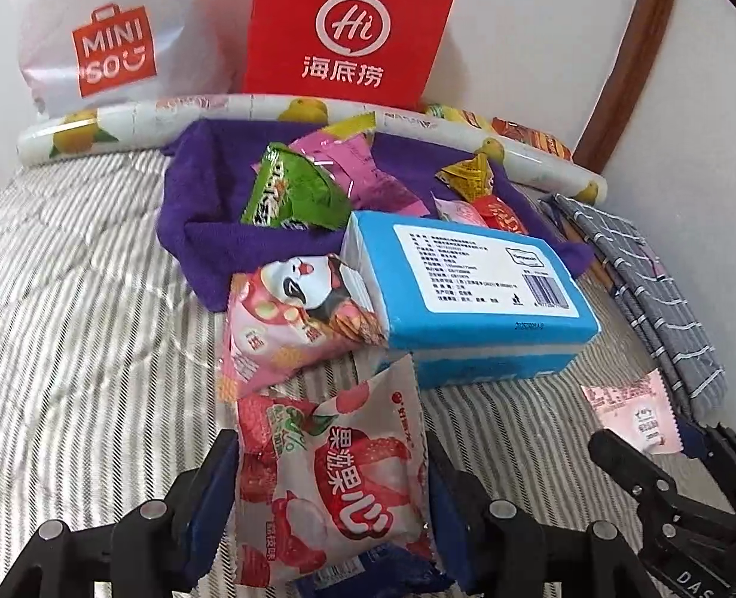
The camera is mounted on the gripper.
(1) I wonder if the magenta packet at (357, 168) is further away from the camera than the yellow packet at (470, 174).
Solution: No
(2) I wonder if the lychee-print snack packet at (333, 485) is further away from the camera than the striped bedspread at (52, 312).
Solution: No
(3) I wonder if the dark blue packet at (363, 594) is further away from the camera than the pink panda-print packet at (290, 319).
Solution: No
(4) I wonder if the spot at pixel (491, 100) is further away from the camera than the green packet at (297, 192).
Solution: Yes
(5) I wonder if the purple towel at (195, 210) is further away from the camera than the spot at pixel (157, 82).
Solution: No
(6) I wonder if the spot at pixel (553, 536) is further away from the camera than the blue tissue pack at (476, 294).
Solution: No
